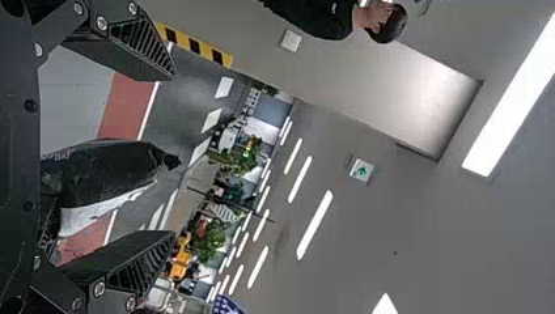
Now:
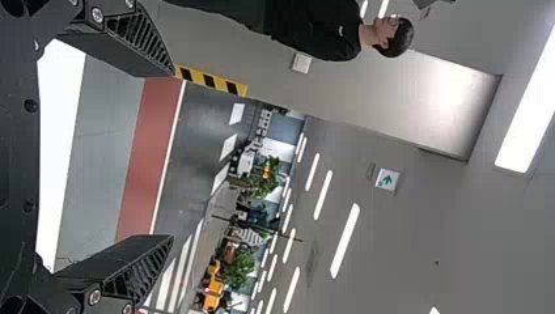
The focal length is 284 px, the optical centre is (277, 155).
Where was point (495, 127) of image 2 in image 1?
[469, 131]
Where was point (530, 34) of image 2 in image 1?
[515, 44]
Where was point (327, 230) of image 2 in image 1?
[299, 214]
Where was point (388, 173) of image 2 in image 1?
[363, 164]
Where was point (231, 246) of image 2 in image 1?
[203, 220]
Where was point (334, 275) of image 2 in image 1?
[299, 257]
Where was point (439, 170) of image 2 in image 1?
[411, 167]
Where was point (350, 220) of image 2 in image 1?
[321, 206]
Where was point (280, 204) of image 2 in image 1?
[258, 185]
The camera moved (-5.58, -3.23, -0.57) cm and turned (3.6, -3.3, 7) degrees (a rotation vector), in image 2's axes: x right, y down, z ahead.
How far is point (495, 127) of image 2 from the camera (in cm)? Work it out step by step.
Match in image 1: (469, 131)
Lens distortion: small
Without the rotation = (469, 131) rotated by (-3.6, 3.3, -7) degrees = (489, 123)
Shift in x = 489 − 495 = -6 px, too small to triangulate
Estimated depth ≈ 209.5 cm
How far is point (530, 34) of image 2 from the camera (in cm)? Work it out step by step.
Match in image 1: (515, 44)
Lens distortion: small
Without the rotation = (515, 44) rotated by (-3.6, 3.3, -7) degrees = (522, 30)
Shift in x = 522 − 530 = -8 px, too small to triangulate
Estimated depth ≈ 203.1 cm
